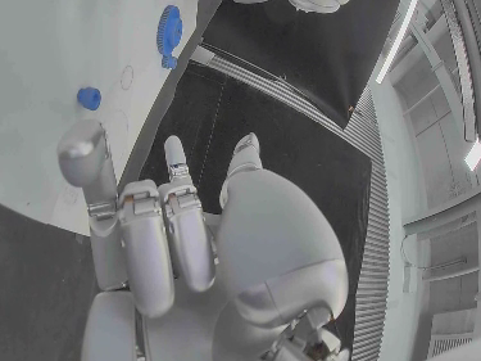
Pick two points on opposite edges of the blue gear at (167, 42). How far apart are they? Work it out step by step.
True size ≈ 7.3 cm
Endpoints: (163, 66), (174, 6)
Size in pixels = sqrt((174 - 163)^2 + (66 - 6)^2) = 61 px
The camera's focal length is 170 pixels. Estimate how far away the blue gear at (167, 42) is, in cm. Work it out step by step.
Depth = focal length * true size / size in pixels = 170 * 7.3 / 61 = 20.3 cm
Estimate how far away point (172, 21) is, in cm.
20.3
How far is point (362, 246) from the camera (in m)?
0.805
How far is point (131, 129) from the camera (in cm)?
21.7
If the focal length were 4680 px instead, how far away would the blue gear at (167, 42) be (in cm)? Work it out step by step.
Depth = focal length * true size / size in pixels = 4680 * 7.3 / 61 = 560.1 cm
